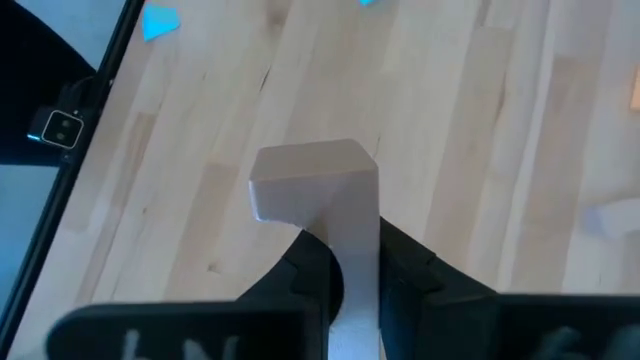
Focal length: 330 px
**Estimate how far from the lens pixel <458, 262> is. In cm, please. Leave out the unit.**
35.0

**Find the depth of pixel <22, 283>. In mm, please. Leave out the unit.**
436

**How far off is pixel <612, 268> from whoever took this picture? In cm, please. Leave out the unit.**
32.3

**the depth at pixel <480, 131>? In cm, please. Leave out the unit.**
37.1

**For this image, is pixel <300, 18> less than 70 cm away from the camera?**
Yes.

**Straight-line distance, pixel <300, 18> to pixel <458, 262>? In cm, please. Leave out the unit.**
36.6

